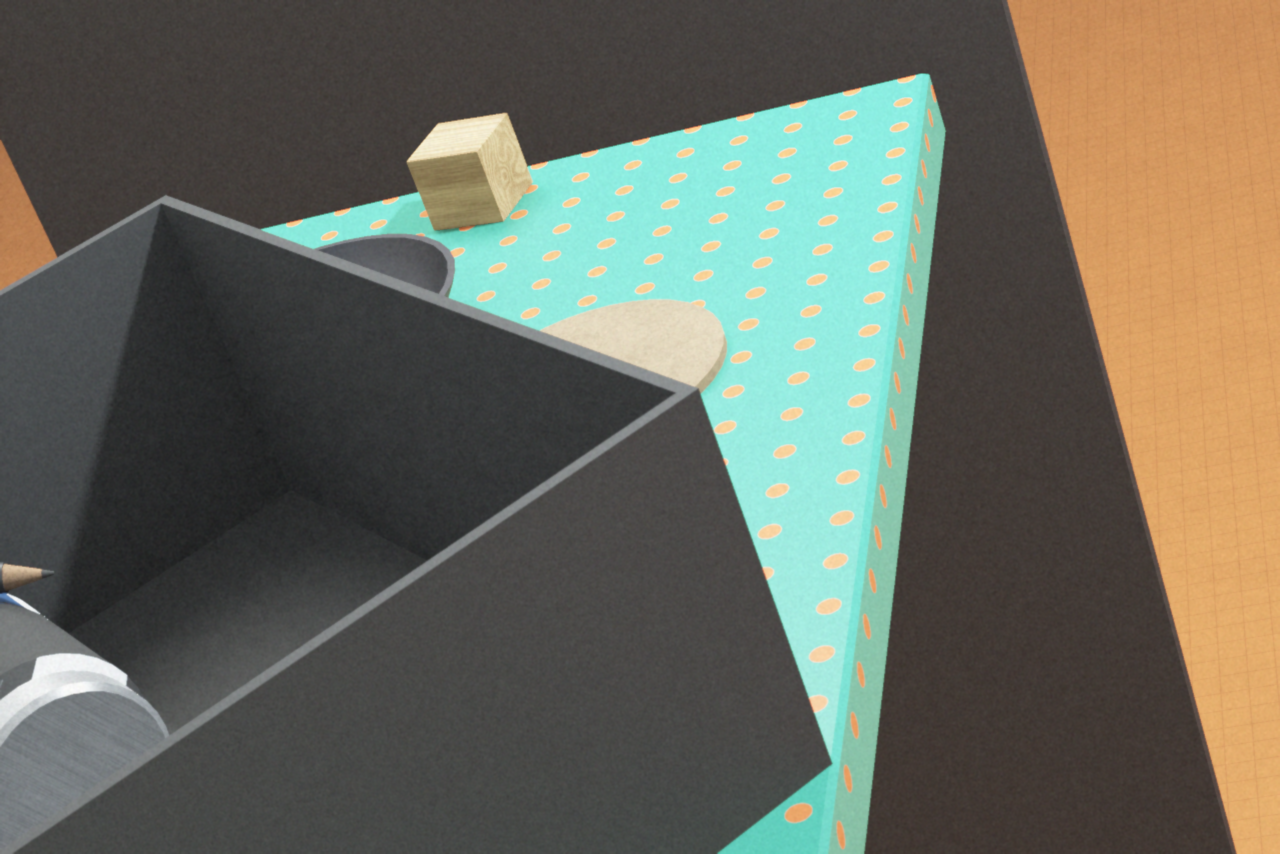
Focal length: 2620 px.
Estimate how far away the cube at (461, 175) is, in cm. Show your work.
Physical size ≈ 4.6 cm
Edge pixels: (419, 192), (521, 154)
Size in pixels = sqrt((521 - 419)^2 + (192 - 154)^2) = 109 px
Distance from the camera = focal length * physical size / size in pixels = 2620 * 4.6 / 109 = 110.6 cm
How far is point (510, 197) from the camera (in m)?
1.086
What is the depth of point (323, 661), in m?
0.598
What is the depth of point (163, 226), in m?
0.876
